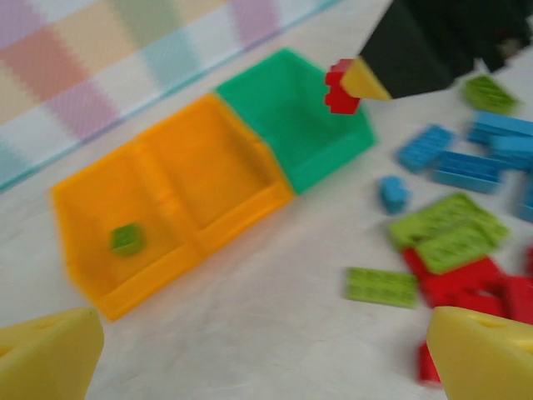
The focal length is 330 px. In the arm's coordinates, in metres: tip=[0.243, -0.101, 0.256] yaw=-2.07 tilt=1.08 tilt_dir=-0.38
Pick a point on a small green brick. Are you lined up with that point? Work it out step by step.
Small green brick: pixel (387, 287)
Where the gripper would land if lowered straight down: (324, 393)
Gap right in the picture ≈ 0.072 m
Gap up in the picture ≈ 0.085 m
Picture right, in the arm's axes = (cos(yaw), sin(yaw)) = (cos(-2.07), sin(-2.07)) = (-0.479, -0.878)
Picture up, in the arm's axes = (-sin(yaw), cos(yaw)) = (0.878, -0.479)
Move = gap right * picture right + gap up * picture up = 0.072 * (-0.479, -0.878) + 0.085 * (0.878, -0.479) = (0.040, -0.104) m
New position = tip + move = (0.243, -0.101) + (0.040, -0.104) = (0.283, -0.205) m
Distance to move = sqrt(0.040^2 + (-0.104)^2) = 0.111 m
Lined up (within 0.02 m)? 0.111 >= 0.02, so no
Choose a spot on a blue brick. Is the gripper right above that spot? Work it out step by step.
Blue brick: pixel (417, 154)
Where the gripper would land if lowered straight down: (324, 393)
Gap right in the picture ≈ 0.136 m
Gap up in the picture ≈ 0.231 m
Picture right, in the arm's axes = (cos(yaw), sin(yaw)) = (cos(-2.07), sin(-2.07)) = (-0.479, -0.878)
Picture up, in the arm's axes = (-sin(yaw), cos(yaw)) = (0.878, -0.479)
Move = gap right * picture right + gap up * picture up = 0.136 * (-0.479, -0.878) + 0.231 * (0.878, -0.479) = (0.138, -0.230) m
New position = tip + move = (0.243, -0.101) + (0.138, -0.230) = (0.381, -0.331) m
Distance to move = sqrt(0.138^2 + (-0.230)^2) = 0.268 m
Lined up (within 0.02 m)? 0.268 >= 0.02, so no
